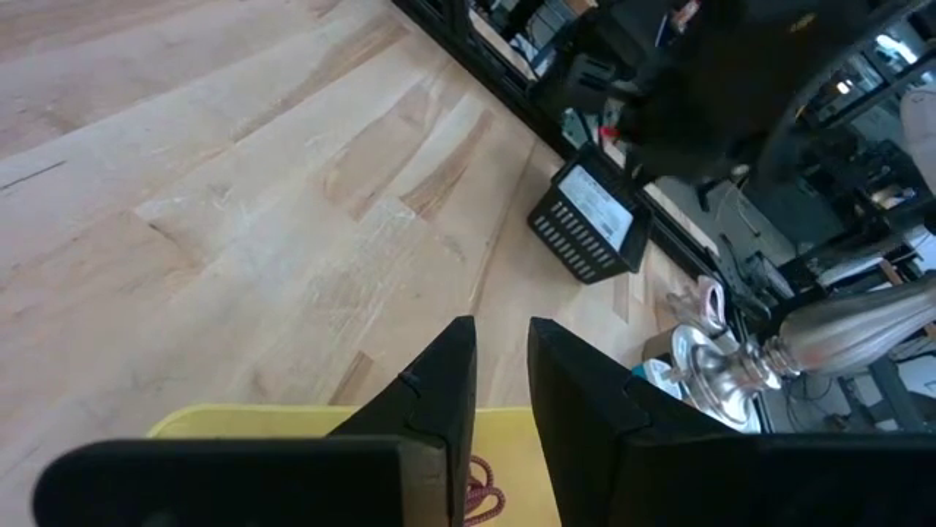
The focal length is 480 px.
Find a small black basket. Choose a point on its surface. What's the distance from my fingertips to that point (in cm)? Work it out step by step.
Where the fingertips would meet: at (512, 342), depth ~ 10.9 cm
Small black basket: at (560, 220), depth ~ 43.6 cm
Forward = object depth - fingertip depth = 43.6 - 10.9 = 32.7 cm
Right of the fingertips ~ 7.6 cm
Down from the fingertips ~ -5.6 cm
Straight-line distance = sqrt(forward**2 + right**2 + down**2) = sqrt(32.7**2 + 7.6**2 + (-5.6)**2) = 34.0 cm
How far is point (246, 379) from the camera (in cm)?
22.1
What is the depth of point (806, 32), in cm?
23.4
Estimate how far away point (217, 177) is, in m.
0.269
